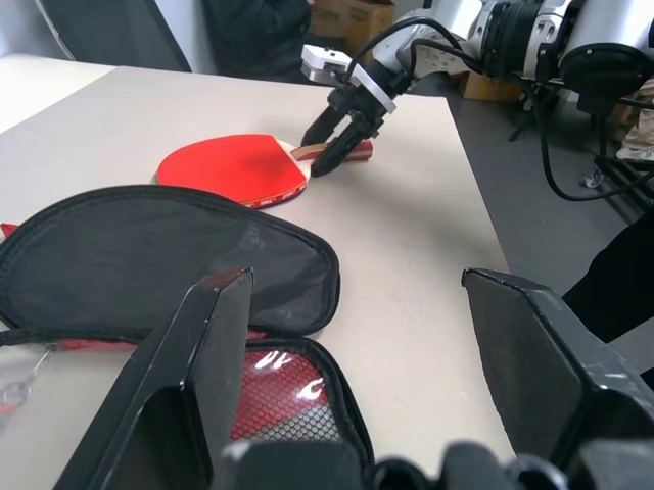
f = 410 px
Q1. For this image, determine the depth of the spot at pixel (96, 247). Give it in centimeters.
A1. 33.7 centimeters

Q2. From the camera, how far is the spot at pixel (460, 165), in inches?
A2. 19.9 inches

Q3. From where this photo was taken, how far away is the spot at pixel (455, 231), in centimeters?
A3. 39.9 centimeters

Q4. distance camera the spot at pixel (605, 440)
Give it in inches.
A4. 2.4 inches

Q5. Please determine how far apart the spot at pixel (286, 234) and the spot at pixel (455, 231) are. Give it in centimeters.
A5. 16.9 centimeters

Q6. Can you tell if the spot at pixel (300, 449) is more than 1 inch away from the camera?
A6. Yes

